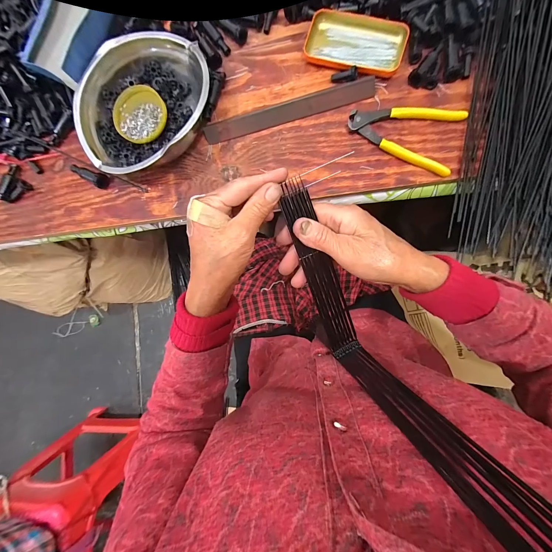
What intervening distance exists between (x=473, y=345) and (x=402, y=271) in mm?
140

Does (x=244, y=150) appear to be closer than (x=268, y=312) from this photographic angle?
Yes

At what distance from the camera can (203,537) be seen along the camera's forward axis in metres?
0.160

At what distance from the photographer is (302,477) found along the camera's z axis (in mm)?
170

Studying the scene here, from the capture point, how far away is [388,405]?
219 millimetres

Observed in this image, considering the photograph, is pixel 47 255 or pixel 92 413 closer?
pixel 47 255

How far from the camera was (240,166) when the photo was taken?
42.5 centimetres

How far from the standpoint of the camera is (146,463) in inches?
10.17

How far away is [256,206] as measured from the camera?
0.247m

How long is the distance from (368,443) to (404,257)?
0.153 meters

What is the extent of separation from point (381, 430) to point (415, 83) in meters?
0.471

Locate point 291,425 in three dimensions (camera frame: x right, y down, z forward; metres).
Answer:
(0.013, 0.122, 0.216)

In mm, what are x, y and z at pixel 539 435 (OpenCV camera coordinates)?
(178, 108, 178)

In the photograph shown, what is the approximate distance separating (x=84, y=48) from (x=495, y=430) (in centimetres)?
64.8

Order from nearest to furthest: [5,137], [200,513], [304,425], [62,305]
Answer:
[200,513]
[304,425]
[5,137]
[62,305]

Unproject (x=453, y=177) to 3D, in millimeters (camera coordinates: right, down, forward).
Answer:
(259, -143, 386)

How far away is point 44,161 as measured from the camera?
1.548ft

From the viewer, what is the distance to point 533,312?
0.248 m

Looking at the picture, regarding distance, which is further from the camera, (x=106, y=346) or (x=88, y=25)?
(x=106, y=346)

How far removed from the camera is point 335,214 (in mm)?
256

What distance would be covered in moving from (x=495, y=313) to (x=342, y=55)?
0.425 meters

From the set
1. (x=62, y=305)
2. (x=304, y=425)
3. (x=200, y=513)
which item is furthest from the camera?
(x=62, y=305)

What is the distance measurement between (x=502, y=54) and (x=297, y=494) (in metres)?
0.580
